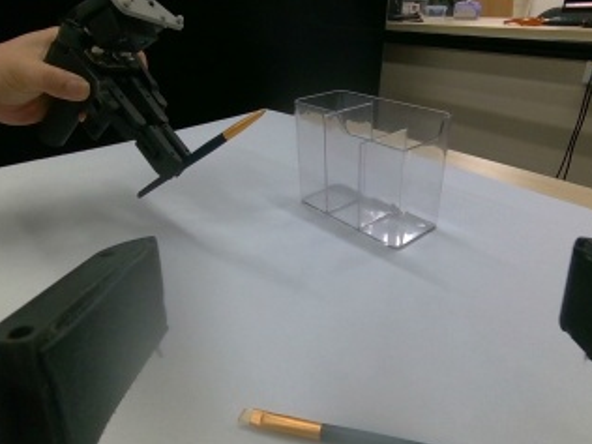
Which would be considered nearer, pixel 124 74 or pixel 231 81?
pixel 124 74

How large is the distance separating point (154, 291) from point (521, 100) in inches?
62.57

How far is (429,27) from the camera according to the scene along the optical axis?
1.446m

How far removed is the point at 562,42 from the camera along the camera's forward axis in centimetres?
92.1

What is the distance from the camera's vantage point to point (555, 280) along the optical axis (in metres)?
0.277

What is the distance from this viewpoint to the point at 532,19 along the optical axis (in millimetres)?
1456

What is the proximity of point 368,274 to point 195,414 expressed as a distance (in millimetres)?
150

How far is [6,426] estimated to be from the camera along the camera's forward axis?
0.171 ft

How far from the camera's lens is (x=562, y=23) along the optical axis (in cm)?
133.5

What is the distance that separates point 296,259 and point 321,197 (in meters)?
0.080

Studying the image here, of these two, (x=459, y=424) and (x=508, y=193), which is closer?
(x=459, y=424)

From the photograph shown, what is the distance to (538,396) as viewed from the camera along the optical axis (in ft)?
0.648

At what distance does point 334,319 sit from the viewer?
0.259 meters

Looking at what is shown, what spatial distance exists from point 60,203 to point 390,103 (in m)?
0.347

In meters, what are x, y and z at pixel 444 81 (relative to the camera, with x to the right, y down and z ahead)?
(0.591, -0.557, 1.570)

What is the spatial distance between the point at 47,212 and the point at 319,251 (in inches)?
11.08

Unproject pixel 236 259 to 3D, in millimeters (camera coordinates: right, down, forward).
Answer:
(-46, 30, 326)

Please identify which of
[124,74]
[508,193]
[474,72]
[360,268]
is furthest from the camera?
[474,72]

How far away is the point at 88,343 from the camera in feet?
0.200

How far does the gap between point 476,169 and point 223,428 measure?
0.437m

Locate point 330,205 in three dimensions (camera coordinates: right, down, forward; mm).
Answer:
(32, -15, 371)

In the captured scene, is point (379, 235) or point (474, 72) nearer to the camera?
point (379, 235)

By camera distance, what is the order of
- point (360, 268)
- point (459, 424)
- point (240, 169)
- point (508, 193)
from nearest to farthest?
point (459, 424) < point (360, 268) < point (508, 193) < point (240, 169)
